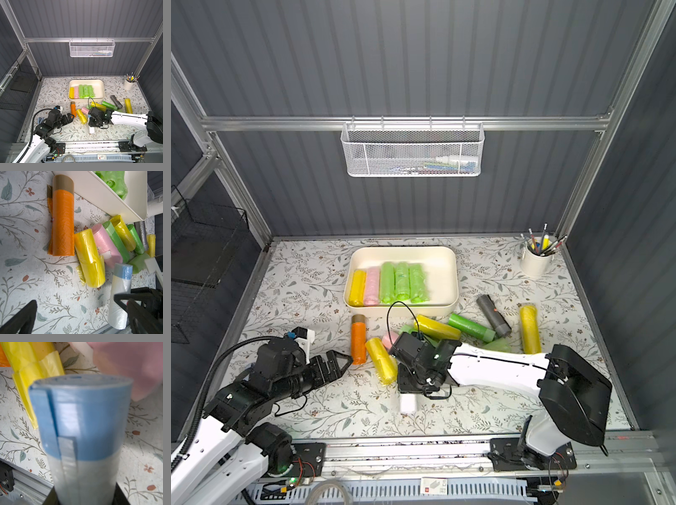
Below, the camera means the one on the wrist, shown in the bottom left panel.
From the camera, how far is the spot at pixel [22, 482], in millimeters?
267

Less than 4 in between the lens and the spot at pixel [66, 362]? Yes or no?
No.

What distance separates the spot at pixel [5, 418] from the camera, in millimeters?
213

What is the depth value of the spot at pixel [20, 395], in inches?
4.3

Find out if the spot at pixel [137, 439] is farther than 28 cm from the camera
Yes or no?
No.

